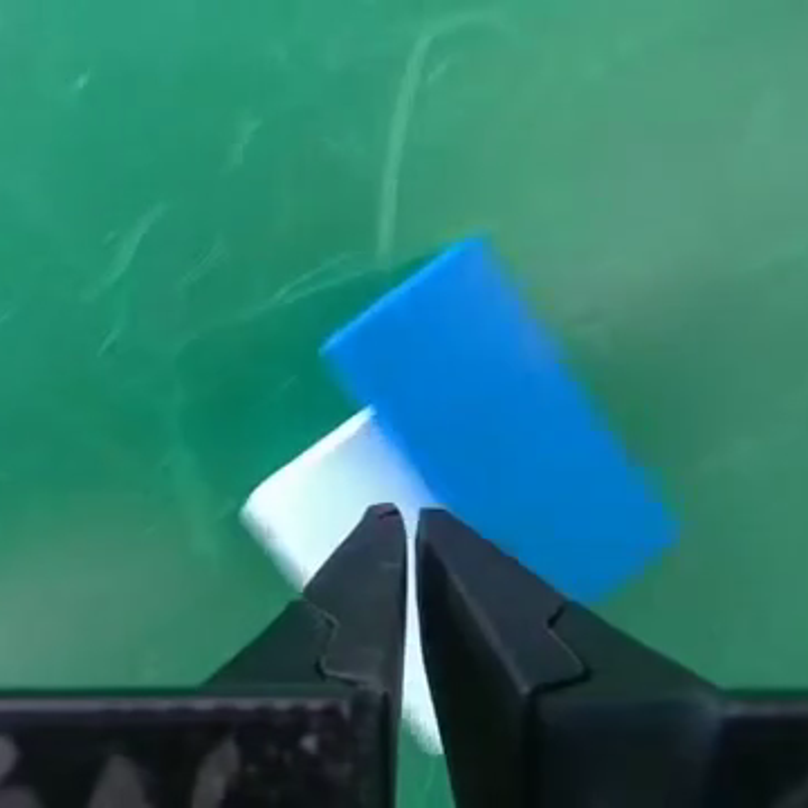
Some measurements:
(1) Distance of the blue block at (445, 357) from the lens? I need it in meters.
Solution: About 0.111 meters.
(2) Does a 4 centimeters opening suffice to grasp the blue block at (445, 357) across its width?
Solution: Yes.
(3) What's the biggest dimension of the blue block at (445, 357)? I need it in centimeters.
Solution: About 5.8 centimeters.
